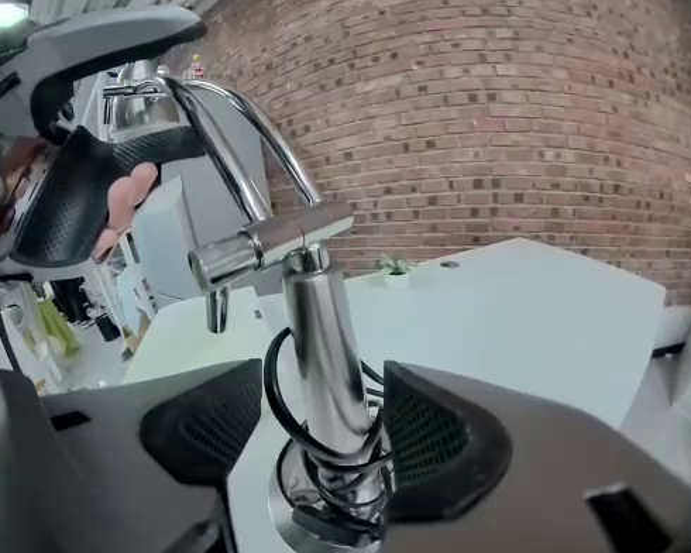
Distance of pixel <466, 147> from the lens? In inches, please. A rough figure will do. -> Approximately 29 in.
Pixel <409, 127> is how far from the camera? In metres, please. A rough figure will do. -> Approximately 0.76 m.
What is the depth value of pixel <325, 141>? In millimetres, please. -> Approximately 886 mm.
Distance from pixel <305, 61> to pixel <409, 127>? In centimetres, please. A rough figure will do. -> Approximately 62 cm.
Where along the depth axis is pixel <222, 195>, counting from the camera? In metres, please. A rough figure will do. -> Approximately 0.73 m.
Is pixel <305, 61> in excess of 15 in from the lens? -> Yes.
